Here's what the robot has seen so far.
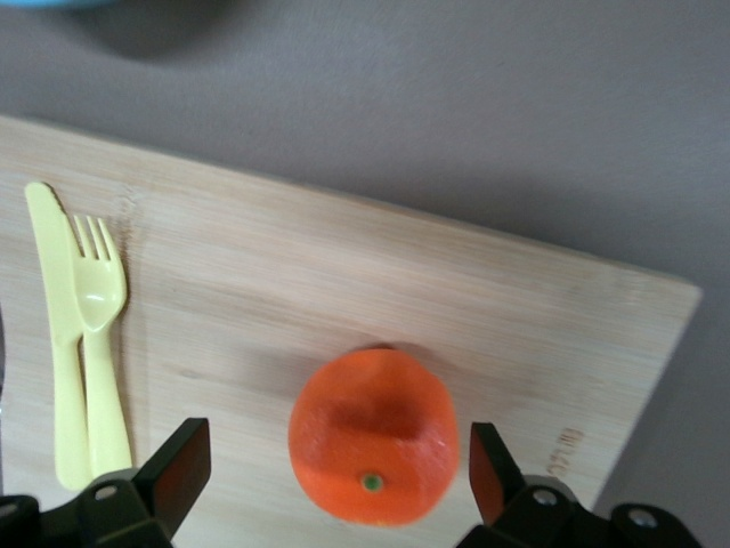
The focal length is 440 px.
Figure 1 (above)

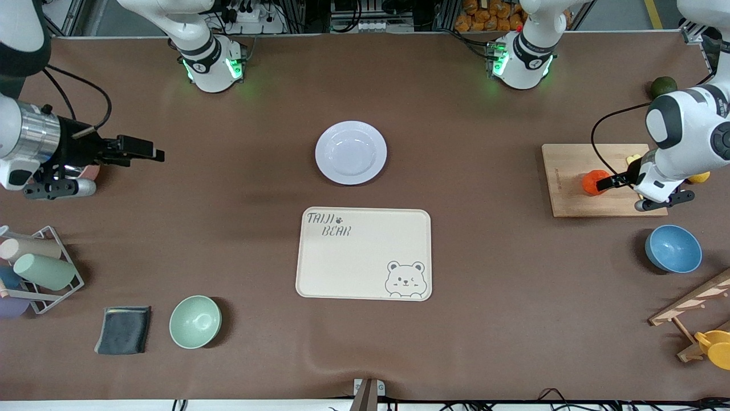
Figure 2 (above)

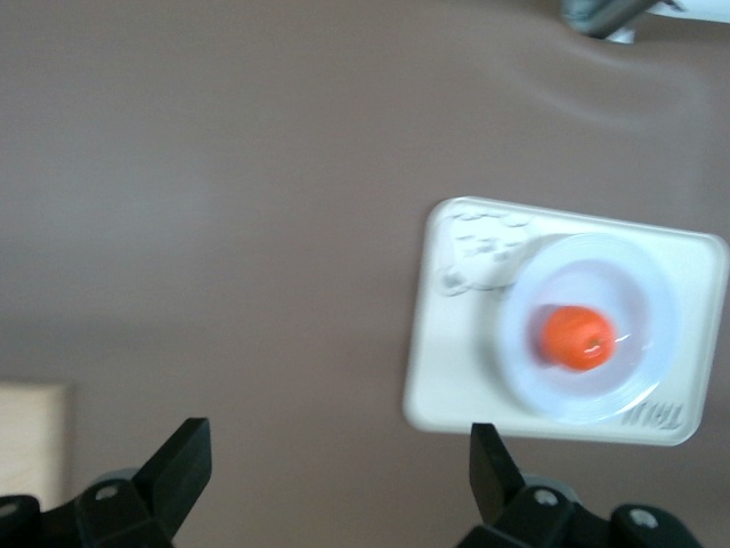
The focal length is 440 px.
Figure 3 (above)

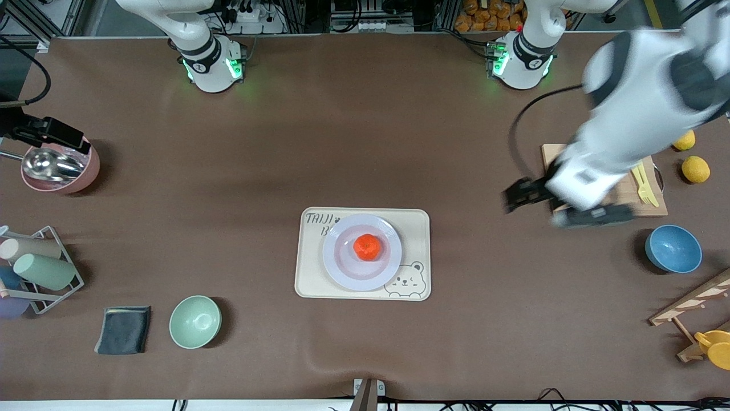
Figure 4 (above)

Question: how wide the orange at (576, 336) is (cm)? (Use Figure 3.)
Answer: To grasp the orange at (576, 336), the gripper must open about 7.8 centimetres.

